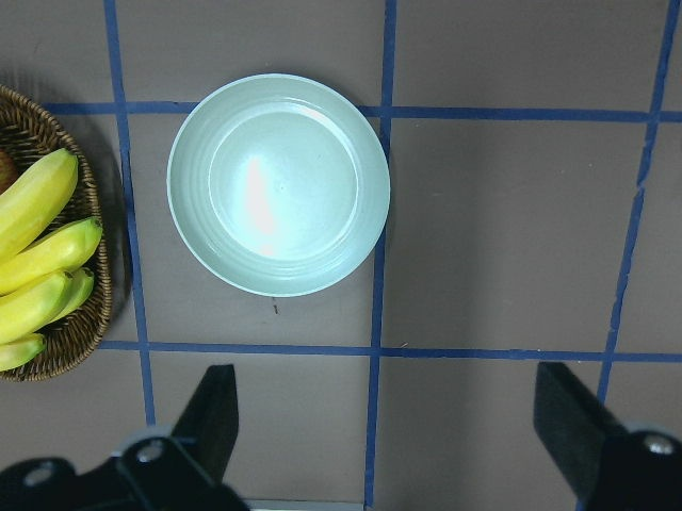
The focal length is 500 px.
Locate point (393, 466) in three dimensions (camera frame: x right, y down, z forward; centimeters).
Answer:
(4.9, 23.8, 55.6)

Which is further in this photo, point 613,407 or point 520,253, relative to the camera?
point 613,407

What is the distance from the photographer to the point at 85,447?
55.6 cm

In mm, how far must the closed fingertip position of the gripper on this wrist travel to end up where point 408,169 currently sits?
328

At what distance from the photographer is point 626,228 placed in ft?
1.559

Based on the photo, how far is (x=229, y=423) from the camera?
5.37 inches

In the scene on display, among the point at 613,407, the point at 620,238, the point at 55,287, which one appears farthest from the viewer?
the point at 613,407

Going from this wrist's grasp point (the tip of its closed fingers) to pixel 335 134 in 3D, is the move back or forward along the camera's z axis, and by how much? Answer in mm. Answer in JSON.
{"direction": "forward", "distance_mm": 288}

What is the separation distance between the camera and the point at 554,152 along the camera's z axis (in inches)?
17.96

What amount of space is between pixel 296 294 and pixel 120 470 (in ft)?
1.234

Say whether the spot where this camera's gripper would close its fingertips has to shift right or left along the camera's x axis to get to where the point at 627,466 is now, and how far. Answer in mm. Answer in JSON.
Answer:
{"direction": "right", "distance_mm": 40}

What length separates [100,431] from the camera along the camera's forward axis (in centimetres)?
55.0

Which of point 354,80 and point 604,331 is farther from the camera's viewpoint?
point 604,331

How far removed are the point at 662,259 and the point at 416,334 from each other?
250 mm

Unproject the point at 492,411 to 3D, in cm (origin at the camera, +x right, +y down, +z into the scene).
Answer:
(15.4, 16.9, 53.5)

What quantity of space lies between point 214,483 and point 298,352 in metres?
0.442

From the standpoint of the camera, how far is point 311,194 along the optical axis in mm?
464

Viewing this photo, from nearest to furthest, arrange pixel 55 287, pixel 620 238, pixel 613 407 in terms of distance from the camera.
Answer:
pixel 55 287 → pixel 620 238 → pixel 613 407

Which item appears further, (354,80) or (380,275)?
(380,275)

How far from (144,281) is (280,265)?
14.2cm

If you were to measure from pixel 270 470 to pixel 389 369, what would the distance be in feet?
0.600

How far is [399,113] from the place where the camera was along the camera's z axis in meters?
0.449

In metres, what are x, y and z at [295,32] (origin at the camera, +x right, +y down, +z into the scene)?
(-0.047, -0.192, 0.431)

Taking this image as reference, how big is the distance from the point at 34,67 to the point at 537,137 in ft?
1.498

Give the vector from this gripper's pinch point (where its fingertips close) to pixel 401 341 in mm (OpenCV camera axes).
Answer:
(41, 51, 353)

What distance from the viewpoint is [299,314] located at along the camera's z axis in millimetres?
506

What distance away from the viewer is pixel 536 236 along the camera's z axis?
47.9 centimetres
